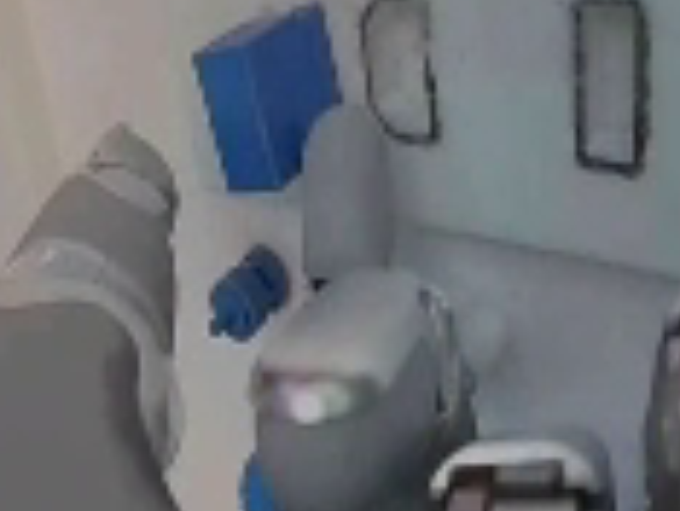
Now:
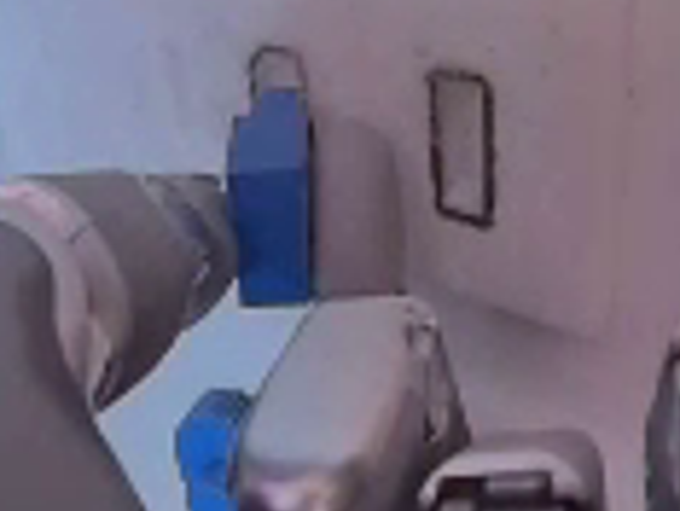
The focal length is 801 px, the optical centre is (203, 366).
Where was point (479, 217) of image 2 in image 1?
[626, 164]
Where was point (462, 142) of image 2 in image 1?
[610, 78]
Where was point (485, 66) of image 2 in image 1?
out of view
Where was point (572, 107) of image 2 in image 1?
out of view
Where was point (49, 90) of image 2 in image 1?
[118, 90]
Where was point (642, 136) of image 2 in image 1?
out of view
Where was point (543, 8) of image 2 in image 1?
out of view
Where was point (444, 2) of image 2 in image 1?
out of view
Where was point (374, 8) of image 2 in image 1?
out of view
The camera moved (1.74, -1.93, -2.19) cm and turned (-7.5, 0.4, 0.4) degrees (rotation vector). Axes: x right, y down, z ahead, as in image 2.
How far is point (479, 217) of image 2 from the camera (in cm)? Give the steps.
Same point in image 1: (626, 164)
Lens distortion: too large to triangulate
Depth ~ 12.9 cm
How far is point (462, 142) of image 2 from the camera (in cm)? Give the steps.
Same point in image 1: (610, 78)
Lens distortion: too large to triangulate
Depth ~ 12.4 cm
